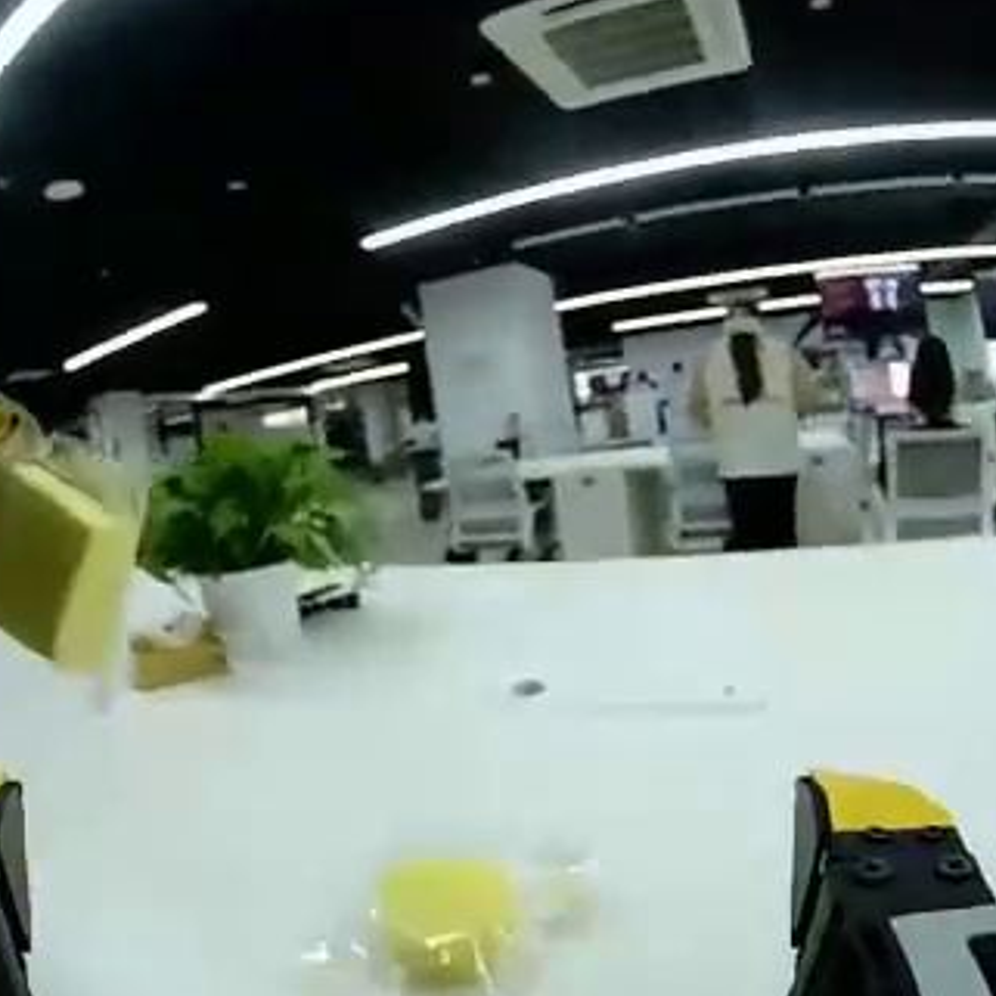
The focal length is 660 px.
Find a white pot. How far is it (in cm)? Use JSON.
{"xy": [252, 606], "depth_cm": 89.3}
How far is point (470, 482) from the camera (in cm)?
367.4
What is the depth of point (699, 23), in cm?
180.1
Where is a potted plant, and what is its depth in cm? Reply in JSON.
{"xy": [259, 510], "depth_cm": 88.3}
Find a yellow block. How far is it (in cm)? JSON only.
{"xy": [445, 907], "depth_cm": 29.3}
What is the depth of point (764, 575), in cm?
89.1
